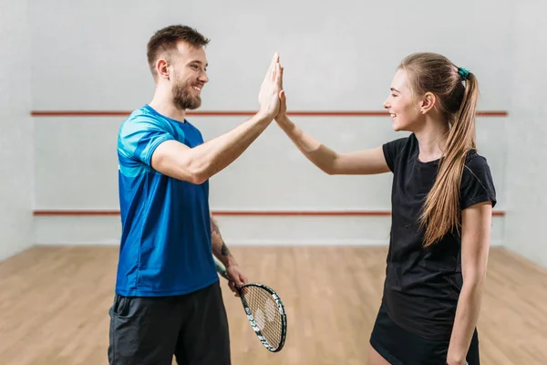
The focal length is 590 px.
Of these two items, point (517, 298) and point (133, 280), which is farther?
point (517, 298)

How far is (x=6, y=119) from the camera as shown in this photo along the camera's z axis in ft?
14.8

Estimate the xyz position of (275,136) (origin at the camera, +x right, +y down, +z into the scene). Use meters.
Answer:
(0.02, -0.39, 5.06)

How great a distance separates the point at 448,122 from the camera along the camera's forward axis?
4.62ft

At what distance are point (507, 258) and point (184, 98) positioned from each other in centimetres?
372

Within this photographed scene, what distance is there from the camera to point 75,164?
502 centimetres

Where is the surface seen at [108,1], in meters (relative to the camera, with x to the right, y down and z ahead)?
(-1.37, -1.51, 4.91)

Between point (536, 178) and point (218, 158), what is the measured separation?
150 inches

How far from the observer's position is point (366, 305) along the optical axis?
3.35m

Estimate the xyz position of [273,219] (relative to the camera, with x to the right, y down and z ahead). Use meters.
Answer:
(0.00, 0.32, 5.09)

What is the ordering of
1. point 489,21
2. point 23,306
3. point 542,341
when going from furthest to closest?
point 489,21, point 23,306, point 542,341

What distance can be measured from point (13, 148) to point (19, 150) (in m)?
0.11

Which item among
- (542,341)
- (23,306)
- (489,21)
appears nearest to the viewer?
(542,341)

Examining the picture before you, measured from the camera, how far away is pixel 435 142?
139cm

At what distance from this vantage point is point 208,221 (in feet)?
5.27

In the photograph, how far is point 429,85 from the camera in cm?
139

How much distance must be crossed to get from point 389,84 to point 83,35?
2.60 m

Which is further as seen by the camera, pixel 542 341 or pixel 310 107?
pixel 310 107

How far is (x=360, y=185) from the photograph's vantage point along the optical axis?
16.6ft

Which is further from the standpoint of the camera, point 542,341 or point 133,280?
point 542,341

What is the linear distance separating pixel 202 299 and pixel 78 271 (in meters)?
2.87

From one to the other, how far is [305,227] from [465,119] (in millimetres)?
3785

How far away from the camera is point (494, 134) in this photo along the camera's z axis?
503 centimetres
